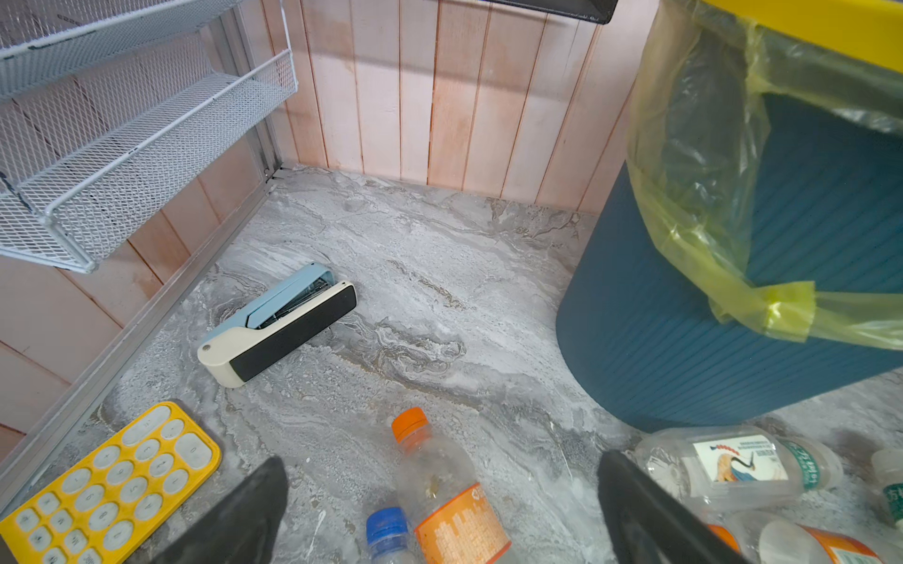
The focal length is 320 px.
Operator: Which arrow key, left or right, moves a cursor on this image from the yellow calculator at pixel column 109, row 483 toward the plastic bottles at pixel column 459, row 508?
Robot: right
Operator: Suppose the yellow calculator at pixel column 109, row 483 gets packed so it sits right over the plastic bottles at pixel column 459, row 508. In the photo, does the yellow calculator at pixel column 109, row 483 move right or left?
Robot: right
